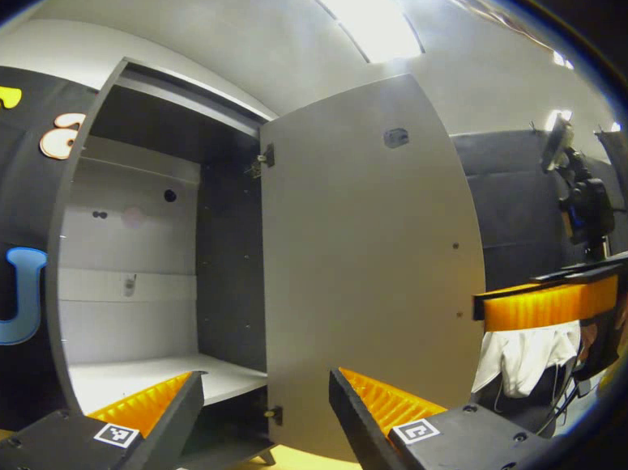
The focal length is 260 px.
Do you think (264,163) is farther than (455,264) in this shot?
Yes

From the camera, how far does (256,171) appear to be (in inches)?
20.51

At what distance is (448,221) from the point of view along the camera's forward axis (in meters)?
0.31

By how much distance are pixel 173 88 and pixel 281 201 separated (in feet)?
1.06

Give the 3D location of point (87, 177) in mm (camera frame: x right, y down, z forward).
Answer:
(-486, -161, 399)

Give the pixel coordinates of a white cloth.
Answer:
(523, 362)

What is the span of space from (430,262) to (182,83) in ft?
1.74

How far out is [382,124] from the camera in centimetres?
38.1

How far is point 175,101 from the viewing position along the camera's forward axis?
0.36m

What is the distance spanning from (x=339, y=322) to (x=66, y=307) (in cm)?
52.2

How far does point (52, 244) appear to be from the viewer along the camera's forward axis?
0.530 feet

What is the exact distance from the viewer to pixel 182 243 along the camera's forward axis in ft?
1.94

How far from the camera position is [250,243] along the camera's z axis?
500mm

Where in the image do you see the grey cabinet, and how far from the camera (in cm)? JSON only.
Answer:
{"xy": [134, 281], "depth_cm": 45.9}

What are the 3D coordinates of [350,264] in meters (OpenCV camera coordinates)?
(0.055, 0.049, 0.379)

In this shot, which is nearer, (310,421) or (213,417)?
(310,421)

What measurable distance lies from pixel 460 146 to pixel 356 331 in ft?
5.27

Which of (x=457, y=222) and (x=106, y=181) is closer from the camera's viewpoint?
(x=457, y=222)

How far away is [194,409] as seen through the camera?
10.3 centimetres
